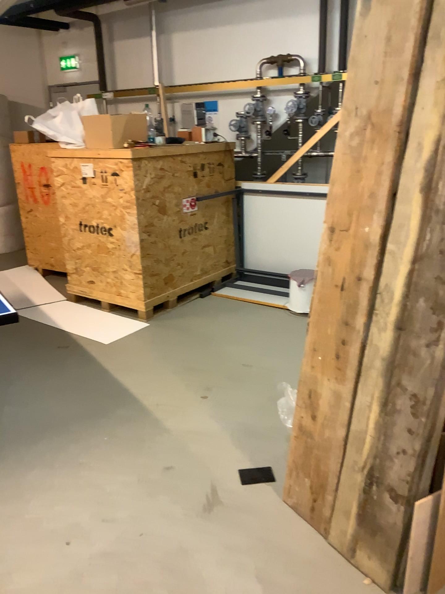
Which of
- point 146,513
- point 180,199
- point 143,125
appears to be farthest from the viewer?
point 180,199

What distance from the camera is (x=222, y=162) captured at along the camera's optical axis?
4.72 metres

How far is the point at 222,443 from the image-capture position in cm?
249

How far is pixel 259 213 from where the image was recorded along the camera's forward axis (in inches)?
193

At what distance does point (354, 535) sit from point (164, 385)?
1.58m

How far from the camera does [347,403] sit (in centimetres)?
177

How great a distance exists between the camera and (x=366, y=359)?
1.69 meters

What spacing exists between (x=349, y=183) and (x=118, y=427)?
69.5 inches

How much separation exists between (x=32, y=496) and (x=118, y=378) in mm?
1078

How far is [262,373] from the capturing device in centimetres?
319

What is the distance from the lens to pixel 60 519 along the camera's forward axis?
79.7 inches

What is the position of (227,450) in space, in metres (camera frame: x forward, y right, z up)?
(2.43, 0.03, -0.79)

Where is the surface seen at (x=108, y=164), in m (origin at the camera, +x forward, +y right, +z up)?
(3.88, -0.89, 0.99)

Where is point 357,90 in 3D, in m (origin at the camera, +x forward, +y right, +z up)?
(1.69, 0.46, 0.69)

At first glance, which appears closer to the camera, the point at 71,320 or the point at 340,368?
the point at 340,368

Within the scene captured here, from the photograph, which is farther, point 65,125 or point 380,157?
point 65,125

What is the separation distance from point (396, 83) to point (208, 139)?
3.43 metres

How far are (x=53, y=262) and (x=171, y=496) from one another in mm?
3295

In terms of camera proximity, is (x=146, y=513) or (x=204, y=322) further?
(x=204, y=322)

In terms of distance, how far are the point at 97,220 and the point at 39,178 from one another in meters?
0.82

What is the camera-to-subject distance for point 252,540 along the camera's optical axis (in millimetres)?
1896

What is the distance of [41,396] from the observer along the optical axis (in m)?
2.97

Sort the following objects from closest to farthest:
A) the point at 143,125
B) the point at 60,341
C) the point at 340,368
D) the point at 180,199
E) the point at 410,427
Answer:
the point at 410,427 → the point at 340,368 → the point at 60,341 → the point at 143,125 → the point at 180,199
